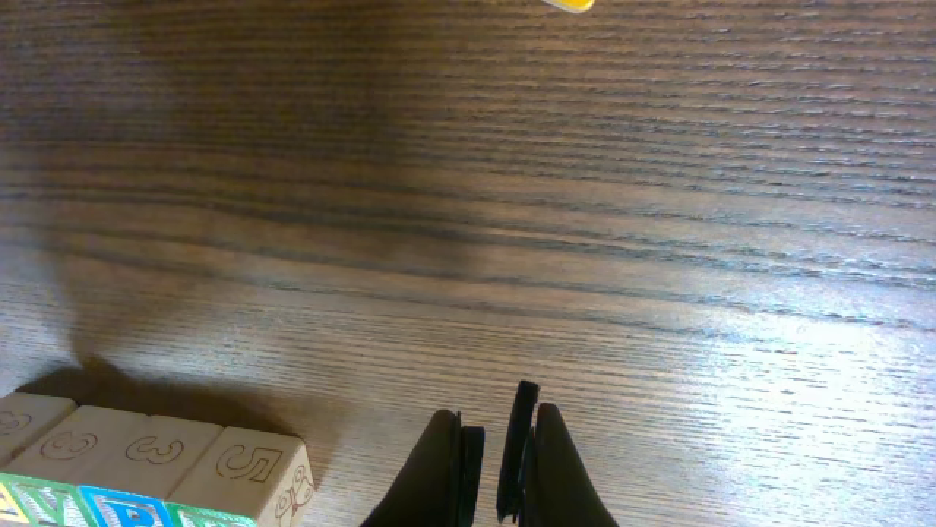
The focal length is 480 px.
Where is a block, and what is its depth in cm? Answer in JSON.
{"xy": [244, 488], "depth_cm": 14.4}
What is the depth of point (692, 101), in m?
0.10
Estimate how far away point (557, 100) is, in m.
0.10
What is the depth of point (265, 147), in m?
0.12
